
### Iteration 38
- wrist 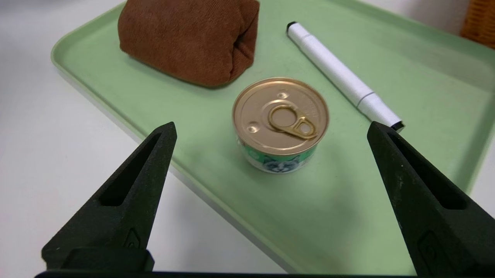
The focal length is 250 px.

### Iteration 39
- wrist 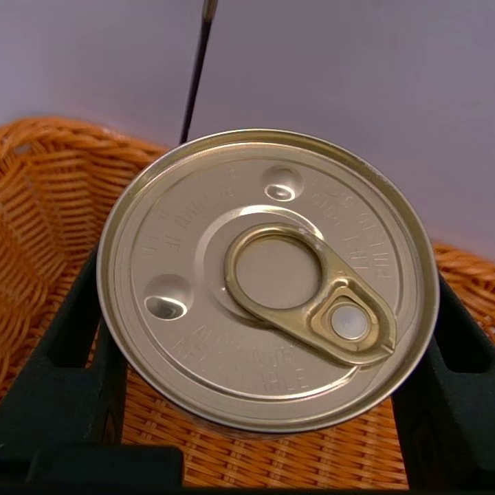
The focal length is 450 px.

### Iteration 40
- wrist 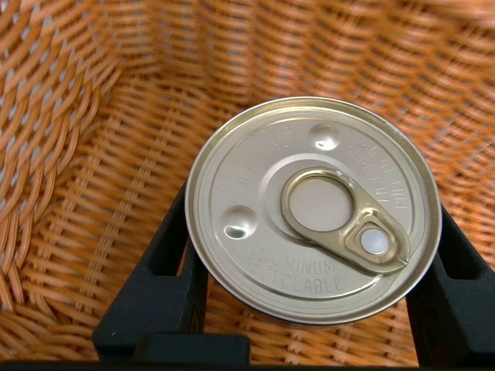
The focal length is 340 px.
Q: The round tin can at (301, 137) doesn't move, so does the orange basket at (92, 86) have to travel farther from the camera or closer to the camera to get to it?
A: Closer
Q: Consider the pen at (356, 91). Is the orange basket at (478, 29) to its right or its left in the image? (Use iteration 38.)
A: Right
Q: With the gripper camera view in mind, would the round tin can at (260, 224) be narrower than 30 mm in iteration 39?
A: No
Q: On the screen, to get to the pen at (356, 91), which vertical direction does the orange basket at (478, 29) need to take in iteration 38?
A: Down
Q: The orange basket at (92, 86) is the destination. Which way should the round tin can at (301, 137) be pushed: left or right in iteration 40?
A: Left
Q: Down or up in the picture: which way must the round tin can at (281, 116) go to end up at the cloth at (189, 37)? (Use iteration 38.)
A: Up
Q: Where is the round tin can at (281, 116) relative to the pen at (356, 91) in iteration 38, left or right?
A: Left
